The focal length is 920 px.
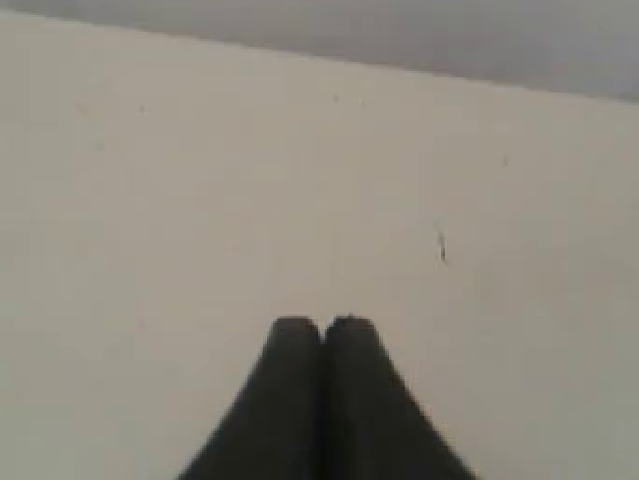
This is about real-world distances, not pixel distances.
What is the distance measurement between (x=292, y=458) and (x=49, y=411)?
259 millimetres

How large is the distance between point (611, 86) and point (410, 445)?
66.9 centimetres

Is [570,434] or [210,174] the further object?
[210,174]

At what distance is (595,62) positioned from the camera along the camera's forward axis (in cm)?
69.1

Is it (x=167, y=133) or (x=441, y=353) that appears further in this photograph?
(x=167, y=133)

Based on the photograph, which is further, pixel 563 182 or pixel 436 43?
pixel 436 43

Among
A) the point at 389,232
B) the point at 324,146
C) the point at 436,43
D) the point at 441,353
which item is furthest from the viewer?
the point at 436,43

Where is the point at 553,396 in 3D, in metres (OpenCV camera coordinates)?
(0.095, 0.063, 0.384)

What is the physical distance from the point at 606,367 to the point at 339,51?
0.357m

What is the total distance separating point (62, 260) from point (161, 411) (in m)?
0.094

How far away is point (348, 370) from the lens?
0.333 ft

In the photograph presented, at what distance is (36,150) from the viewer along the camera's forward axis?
0.460 meters

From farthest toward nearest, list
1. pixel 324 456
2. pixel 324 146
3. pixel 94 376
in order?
pixel 324 146, pixel 94 376, pixel 324 456

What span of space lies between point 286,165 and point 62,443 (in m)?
0.218

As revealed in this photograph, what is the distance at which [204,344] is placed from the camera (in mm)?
366

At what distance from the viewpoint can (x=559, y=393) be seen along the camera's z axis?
0.387m

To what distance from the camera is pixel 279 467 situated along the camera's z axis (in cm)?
8.3

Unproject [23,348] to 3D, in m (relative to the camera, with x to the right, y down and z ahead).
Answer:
(-0.110, 0.040, 0.347)

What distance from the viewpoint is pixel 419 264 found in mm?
441

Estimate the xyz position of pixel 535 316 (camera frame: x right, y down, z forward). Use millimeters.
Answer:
(98, 34, 426)

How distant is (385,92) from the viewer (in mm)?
598

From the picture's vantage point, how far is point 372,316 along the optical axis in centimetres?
40.1

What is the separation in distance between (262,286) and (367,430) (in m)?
0.314
